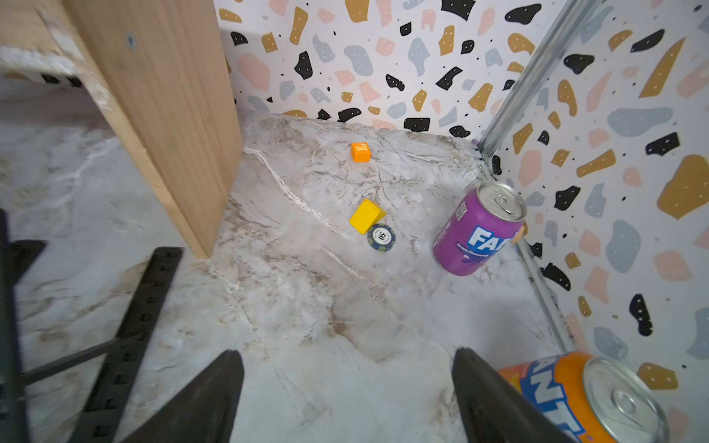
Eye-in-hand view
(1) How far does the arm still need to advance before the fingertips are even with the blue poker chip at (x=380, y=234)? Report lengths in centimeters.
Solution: around 24.6 cm
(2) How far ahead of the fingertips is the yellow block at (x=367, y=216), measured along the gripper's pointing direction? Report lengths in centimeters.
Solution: around 25.7 cm
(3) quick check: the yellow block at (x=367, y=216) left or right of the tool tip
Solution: right
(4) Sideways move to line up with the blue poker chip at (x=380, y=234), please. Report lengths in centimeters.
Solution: 4.1 cm right
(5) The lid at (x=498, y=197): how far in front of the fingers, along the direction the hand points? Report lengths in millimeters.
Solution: around 189 mm
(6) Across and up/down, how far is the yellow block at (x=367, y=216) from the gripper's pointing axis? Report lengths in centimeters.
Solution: 2.3 cm right; 6.6 cm down
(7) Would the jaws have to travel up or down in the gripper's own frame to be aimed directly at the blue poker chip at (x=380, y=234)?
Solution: down
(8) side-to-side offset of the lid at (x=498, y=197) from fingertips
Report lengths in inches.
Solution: 6.3 in right
